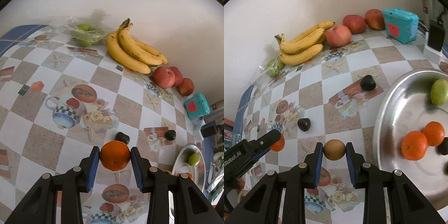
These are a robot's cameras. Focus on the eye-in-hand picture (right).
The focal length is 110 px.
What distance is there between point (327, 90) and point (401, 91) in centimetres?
14.4

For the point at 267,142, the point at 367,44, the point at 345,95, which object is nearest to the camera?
the point at 267,142

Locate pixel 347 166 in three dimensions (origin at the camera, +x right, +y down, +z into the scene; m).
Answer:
(0.018, 0.086, 0.152)

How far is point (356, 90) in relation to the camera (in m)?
0.19

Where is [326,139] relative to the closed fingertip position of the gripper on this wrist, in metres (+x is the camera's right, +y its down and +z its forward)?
(-0.014, 0.005, 0.055)

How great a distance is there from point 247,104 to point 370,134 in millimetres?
596

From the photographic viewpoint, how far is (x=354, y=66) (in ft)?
0.71

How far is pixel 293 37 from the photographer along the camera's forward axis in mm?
326

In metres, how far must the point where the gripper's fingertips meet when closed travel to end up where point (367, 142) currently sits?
0.06

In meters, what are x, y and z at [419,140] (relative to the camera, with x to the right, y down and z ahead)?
(0.102, 0.032, 0.096)

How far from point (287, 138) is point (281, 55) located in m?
0.28

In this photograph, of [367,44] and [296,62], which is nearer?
[367,44]

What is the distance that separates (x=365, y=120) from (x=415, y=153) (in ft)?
0.31

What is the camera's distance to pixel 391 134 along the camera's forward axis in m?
0.14

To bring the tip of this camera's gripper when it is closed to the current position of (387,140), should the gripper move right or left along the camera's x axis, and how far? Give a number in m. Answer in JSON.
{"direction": "right", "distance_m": 0.076}

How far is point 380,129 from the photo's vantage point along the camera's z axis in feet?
0.41

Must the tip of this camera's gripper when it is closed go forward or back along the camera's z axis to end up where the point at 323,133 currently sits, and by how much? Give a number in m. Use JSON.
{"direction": "forward", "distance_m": 0.062}

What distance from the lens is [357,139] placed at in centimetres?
16.2

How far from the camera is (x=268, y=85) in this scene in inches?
14.29

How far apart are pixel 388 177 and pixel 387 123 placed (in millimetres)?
87

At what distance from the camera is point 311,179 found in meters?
0.06

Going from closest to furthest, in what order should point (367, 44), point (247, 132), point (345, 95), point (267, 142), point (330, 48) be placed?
1. point (267, 142)
2. point (345, 95)
3. point (367, 44)
4. point (330, 48)
5. point (247, 132)

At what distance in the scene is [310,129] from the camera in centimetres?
20.3

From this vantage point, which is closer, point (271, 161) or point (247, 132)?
point (271, 161)

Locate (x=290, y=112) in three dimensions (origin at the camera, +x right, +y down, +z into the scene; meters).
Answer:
(-0.111, -0.001, 0.243)

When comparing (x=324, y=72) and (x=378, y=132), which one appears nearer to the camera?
(x=378, y=132)

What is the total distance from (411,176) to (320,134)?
0.17 meters
